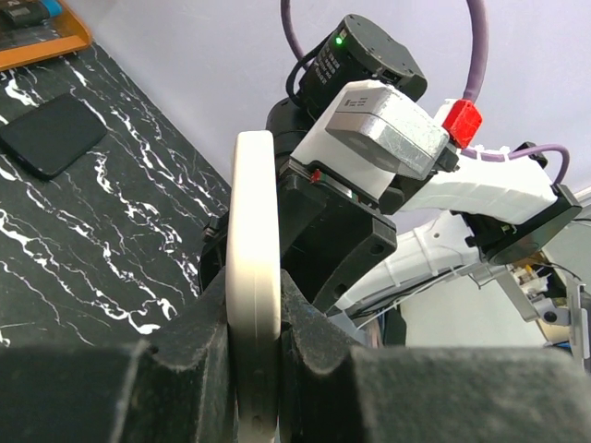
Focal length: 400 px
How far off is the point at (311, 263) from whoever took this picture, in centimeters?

Close to 24.1cm.

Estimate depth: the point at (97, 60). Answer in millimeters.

Looks like 635mm.

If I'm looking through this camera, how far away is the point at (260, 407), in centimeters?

About 9.5cm.

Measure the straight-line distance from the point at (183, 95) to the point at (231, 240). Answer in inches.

roughly 28.1in

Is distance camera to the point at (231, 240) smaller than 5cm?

No

